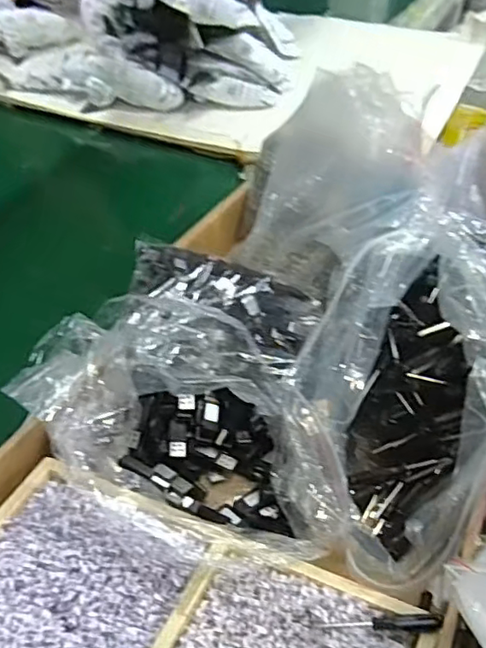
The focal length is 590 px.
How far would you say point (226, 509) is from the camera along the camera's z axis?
1.481 feet

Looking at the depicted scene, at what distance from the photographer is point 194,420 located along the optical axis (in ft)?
1.647

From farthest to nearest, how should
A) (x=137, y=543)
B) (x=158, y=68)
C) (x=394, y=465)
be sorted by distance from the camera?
1. (x=158, y=68)
2. (x=394, y=465)
3. (x=137, y=543)

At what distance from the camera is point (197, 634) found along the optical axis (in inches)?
14.31

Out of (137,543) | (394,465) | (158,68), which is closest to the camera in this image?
(137,543)

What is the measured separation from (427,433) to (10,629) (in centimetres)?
33.6

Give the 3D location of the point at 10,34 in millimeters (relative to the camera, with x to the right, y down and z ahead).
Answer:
(-411, -489, 1234)

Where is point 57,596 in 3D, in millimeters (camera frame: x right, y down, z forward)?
(-127, 186, 376)

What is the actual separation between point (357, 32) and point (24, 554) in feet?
4.142

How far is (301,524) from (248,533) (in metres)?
0.039

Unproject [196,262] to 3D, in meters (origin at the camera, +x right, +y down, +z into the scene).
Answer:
(-0.042, -0.051, 0.592)

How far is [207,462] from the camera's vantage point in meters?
0.492

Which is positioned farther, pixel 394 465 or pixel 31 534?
pixel 394 465

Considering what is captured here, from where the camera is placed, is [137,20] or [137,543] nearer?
[137,543]

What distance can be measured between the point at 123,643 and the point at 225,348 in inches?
8.46

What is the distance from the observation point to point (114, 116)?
107.5 cm

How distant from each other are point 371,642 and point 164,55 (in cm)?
92.3

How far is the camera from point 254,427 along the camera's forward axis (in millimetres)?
488

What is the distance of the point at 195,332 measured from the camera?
1.408ft

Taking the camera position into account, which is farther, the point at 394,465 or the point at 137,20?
the point at 137,20

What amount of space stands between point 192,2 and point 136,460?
0.797 metres

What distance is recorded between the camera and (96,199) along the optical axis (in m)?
1.768

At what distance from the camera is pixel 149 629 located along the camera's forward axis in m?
0.368
